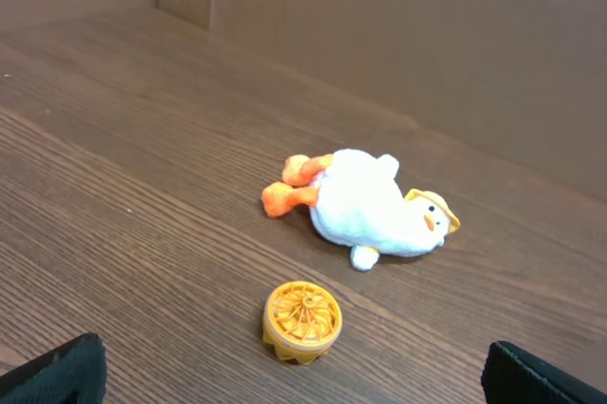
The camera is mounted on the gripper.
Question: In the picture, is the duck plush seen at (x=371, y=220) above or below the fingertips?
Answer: In the picture, the duck plush seen at (x=371, y=220) is above the fingertips.

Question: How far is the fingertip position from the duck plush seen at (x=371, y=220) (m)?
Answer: Estimated at 0.224 metres.

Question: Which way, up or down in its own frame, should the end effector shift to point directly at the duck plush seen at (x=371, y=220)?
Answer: You'd move down.

